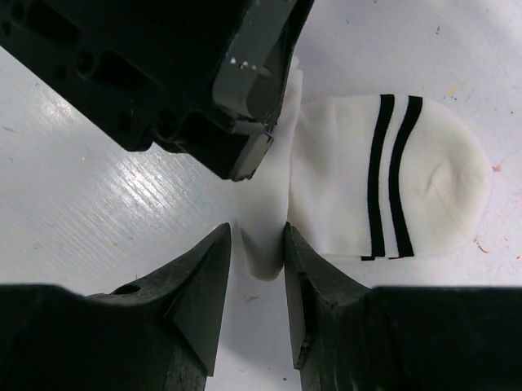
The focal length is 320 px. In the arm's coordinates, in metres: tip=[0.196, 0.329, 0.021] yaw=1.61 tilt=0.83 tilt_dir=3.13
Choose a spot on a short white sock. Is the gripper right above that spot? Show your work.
Short white sock: at (390, 178)
Going straight down, the gripper lands at: (256, 232)
Offset right in the image: about 0.068 m
Offset up in the image: about 0.025 m
Image right, in the arm's axes = (cos(yaw), sin(yaw)) = (cos(1.61), sin(1.61)) = (-0.039, 0.999)
Image up, in the arm's axes = (-sin(yaw), cos(yaw)) = (-0.999, -0.039)
Move = offset right * image right + offset up * image up = 0.068 * (-0.039, 0.999) + 0.025 * (-0.999, -0.039) = (-0.028, 0.067) m
Goal = tip + move = (0.196, 0.329) + (-0.028, 0.067) = (0.168, 0.396) m
Length of the move = sqrt((-0.028)^2 + 0.067^2) = 0.073 m
Lined up (within 0.02 m)? 0.073 >= 0.02, so no
